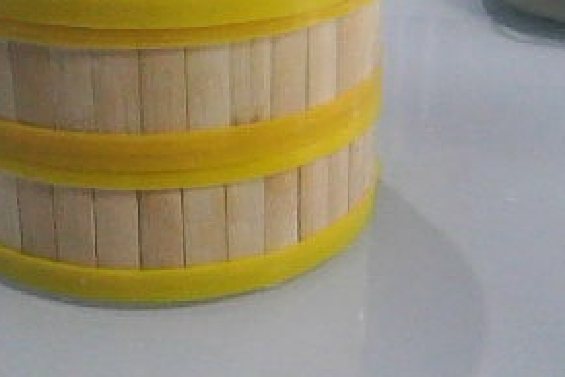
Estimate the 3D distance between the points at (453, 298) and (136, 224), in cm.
14.0
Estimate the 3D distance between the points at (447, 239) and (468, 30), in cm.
32.4
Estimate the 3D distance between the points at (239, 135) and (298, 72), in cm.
3.5
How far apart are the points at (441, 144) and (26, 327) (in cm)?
26.9
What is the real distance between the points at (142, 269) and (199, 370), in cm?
4.9
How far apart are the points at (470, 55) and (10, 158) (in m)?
0.400
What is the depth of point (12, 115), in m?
0.383
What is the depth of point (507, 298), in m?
0.411
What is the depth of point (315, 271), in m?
0.426
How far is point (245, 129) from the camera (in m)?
0.380
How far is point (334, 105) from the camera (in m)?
0.404
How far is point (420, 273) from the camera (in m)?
0.428
